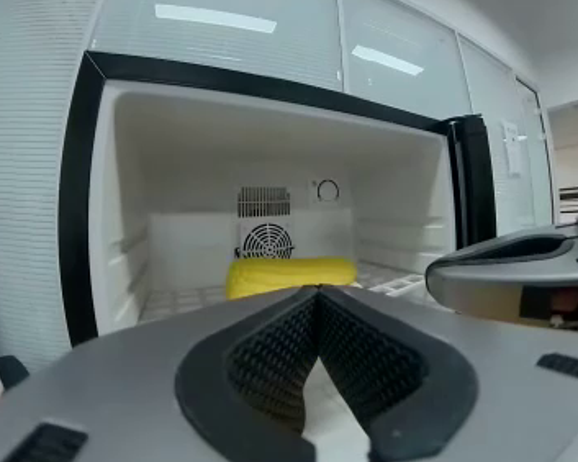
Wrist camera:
closest between the point at (x=141, y=7) and the point at (x=454, y=17) = point at (x=141, y=7)
depth of the point at (x=469, y=123) (millimetres) = 240
depth of the point at (x=452, y=251) (millimetres) = 281
straight-line distance the point at (x=131, y=140) to the point at (x=454, y=17) (millimetres) = 2319
farther from lens, the point at (x=485, y=220) or the point at (x=131, y=140) = point at (x=485, y=220)
